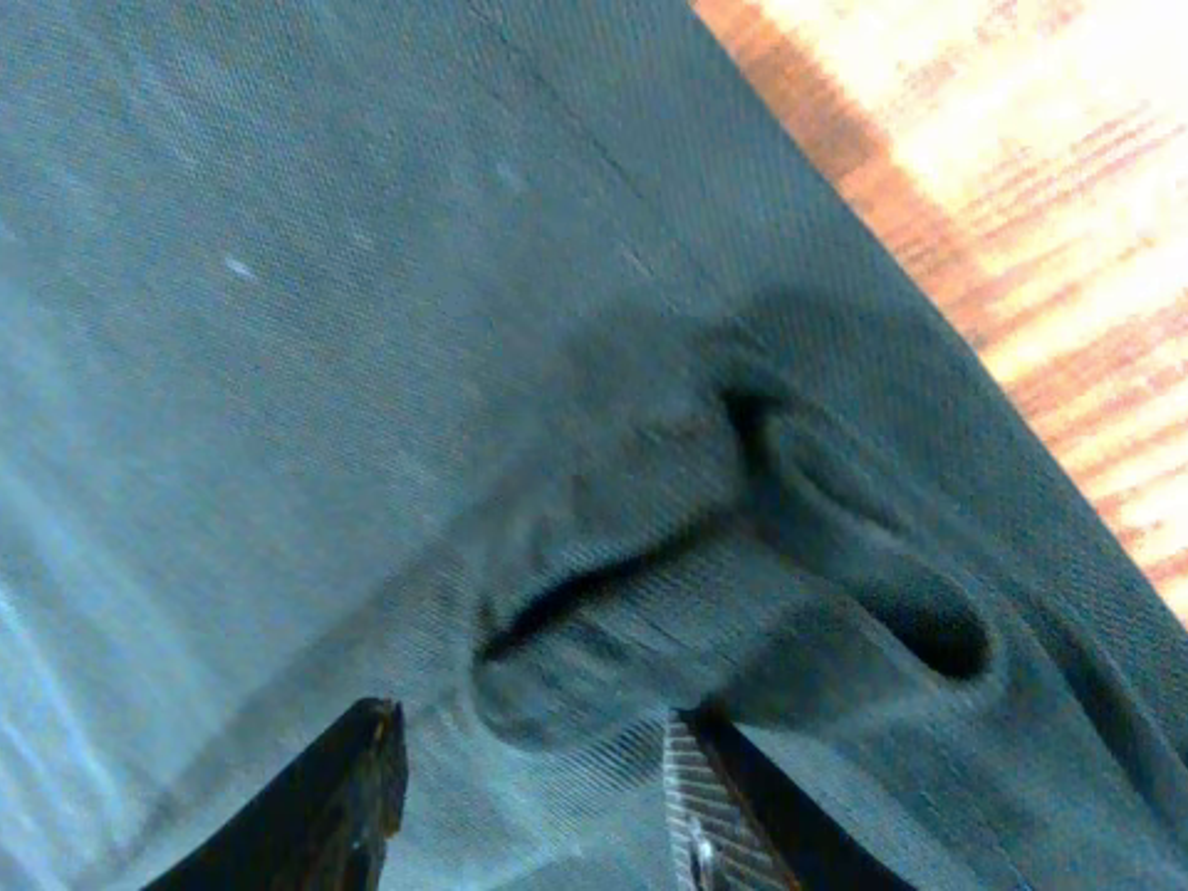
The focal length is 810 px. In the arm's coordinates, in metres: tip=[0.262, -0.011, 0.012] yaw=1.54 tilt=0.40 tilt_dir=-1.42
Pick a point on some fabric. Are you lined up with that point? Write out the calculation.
Fabric: pixel (352, 357)
Where the gripper would land: (587, 637)
Offset right in the image ≈ -0.036 m
Offset up in the image ≈ 0.034 m
Image right, in the arm's axes = (cos(yaw), sin(yaw)) = (cos(1.54), sin(1.54)) = (0.031, 1.000)
Image up, in the arm's axes = (-sin(yaw), cos(yaw)) = (-1.000, 0.031)
Move = offset right × image right + offset up × image up = -0.036 × (0.031, 1.000) + 0.034 × (-1.000, 0.031) = (-0.035, -0.035) m
Target = tip + move = (0.262, -0.011) + (-0.035, -0.035) = (0.227, -0.046) m
Distance to move = √((-0.035)² + (-0.035)²) = 0.049 m
Lined up (within 0.02 m)? 0.049 ≥ 0.02, so no
